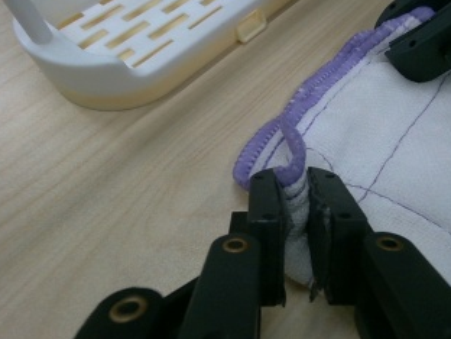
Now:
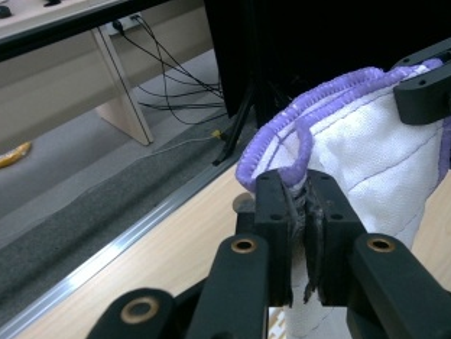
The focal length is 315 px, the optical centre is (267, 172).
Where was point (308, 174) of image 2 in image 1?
moved
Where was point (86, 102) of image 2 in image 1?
out of view
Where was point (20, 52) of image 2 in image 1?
out of view
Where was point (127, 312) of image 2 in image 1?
on the gripper
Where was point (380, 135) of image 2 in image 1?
moved
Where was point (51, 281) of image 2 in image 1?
out of view
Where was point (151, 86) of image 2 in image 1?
out of view
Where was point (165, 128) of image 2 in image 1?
out of view
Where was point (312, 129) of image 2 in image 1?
moved
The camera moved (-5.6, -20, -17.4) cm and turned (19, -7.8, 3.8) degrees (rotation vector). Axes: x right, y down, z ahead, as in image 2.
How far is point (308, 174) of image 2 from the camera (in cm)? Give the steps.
Same point in image 1: it moved, so can't triangulate
Depth: about 10.9 cm
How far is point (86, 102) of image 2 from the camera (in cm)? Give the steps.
Same point in image 1: out of view, so can't triangulate
Depth: about 140.4 cm
